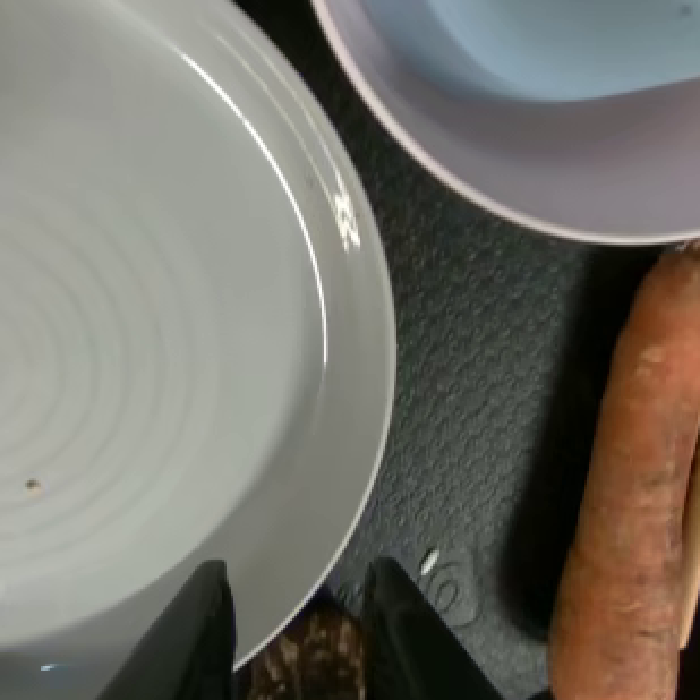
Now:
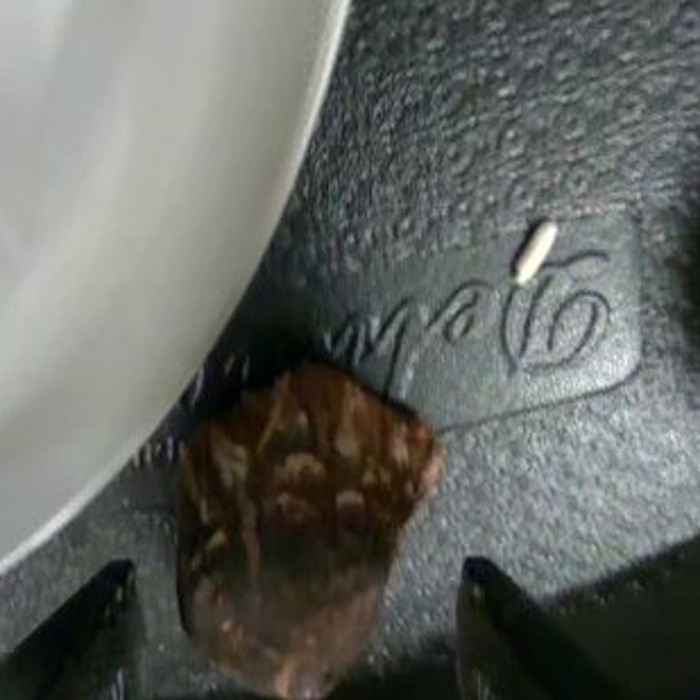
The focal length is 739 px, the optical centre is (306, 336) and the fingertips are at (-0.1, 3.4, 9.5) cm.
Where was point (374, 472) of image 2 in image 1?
[353, 660]
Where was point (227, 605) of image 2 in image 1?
out of view
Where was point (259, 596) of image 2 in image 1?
out of view
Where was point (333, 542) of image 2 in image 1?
[335, 693]
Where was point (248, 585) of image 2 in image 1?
out of view
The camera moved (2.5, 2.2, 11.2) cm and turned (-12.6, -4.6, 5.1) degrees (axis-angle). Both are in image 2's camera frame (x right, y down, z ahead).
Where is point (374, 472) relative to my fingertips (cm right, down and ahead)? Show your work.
Same point in image 1: (353, 660)
Lens distortion: small
Without the rotation = (353, 660) rotated by (12.6, 4.6, -5.1) degrees = (428, 475)
Disparity in x = 428 - 374 = 54 px
Pixels from centre = 428 - 306 = 122 px
Depth = (focal length · move right - pixels from centre · move ahead) / disparity = (739 · 2.5 - 122 · 11.2) / 54 = (1847.5 - 1366.4) / 54 = 481.1 / 54 = 8.9 cm
Right of the camera = (x - centre x) · depth / focal length = (374 - 306) · 8.9 / 739 = 0.8 cm
Down from the camera = (y - centre y) · depth / focal length = (472 - 336) · 8.9 / 739 = 1.6 cm
From the fingertips = (right, down, depth) - fingertips = (0.8, 1.6, 8.9) - (-0.1, 3.4, 9.5) = (0.9, -1.8, -0.6) cm
If I closed now, would that point be between the fingertips? no
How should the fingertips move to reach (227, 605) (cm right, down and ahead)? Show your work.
Same point in image 1: out of view, so can't triangulate
Depth ≈ 8.1 cm
Right of the camera = (x - centre x) · depth / focal length = (227 - 306) · 8.1 / 739 = -0.9 cm
Down from the camera = (y - centre y) · depth / focal length = (605 - 336) · 8.1 / 739 = 2.9 cm
From the fingertips = (right, down, depth) - fingertips = (-0.9, 2.9, 8.1) - (-0.1, 3.4, 9.5) = (-0.8, -0.5, -1.4) cm
If I closed now, would that point be between the fingertips? maybe
